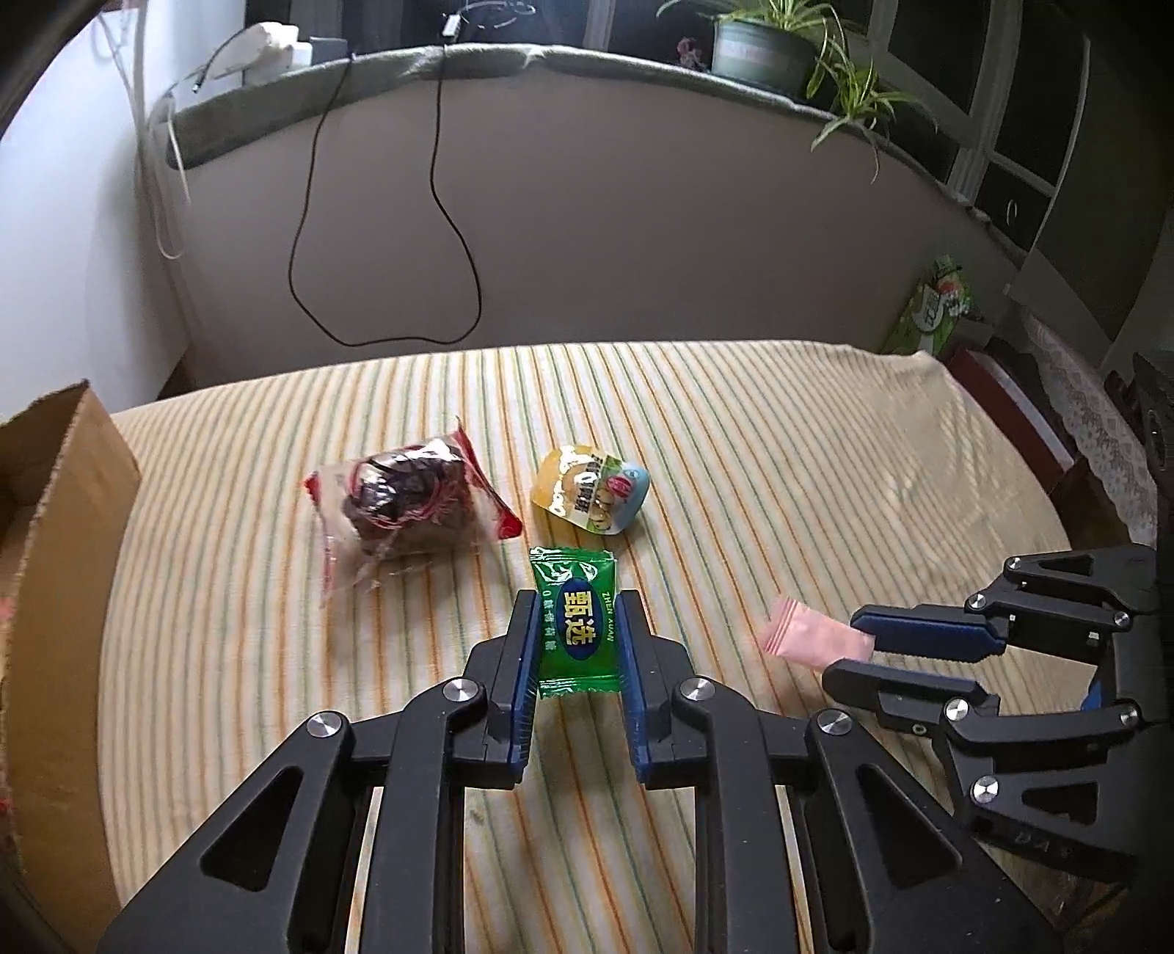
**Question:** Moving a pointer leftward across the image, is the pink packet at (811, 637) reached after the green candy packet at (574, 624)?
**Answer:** no

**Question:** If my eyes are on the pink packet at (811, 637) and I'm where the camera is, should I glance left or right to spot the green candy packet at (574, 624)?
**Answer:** left

